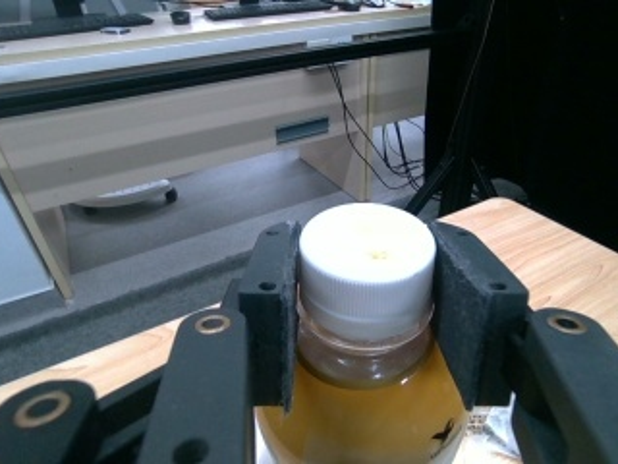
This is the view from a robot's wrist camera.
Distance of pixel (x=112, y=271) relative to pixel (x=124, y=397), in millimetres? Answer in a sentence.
The actual distance between pixel (x=124, y=397) and pixel (x=112, y=271) is close to 1565 mm.
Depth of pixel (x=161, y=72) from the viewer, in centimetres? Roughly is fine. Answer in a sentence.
The estimated depth of pixel (x=161, y=72) from the camera is 91 cm.
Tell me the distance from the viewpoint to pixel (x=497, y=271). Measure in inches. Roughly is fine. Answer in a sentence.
From where the picture was taken, pixel (x=497, y=271) is about 3 in away.
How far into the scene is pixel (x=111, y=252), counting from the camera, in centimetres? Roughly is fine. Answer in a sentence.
Pixel (x=111, y=252) is at a depth of 158 cm.
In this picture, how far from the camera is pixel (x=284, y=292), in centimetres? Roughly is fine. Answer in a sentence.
The camera sees pixel (x=284, y=292) at a depth of 7 cm.
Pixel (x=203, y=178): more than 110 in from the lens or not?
nope
